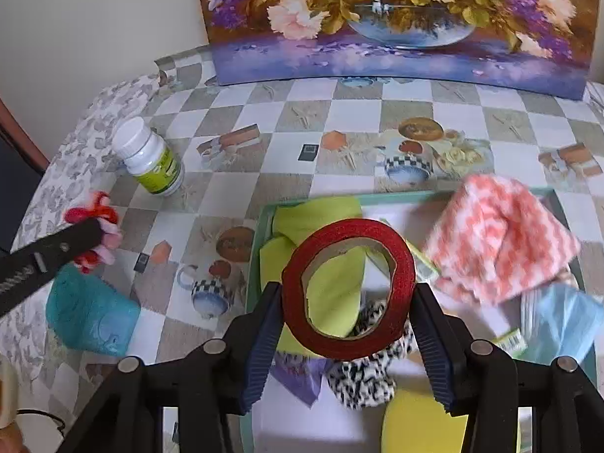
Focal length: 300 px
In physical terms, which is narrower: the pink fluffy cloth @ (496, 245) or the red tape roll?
the red tape roll
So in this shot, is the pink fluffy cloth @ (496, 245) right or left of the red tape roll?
right
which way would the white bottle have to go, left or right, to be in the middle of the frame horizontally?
right
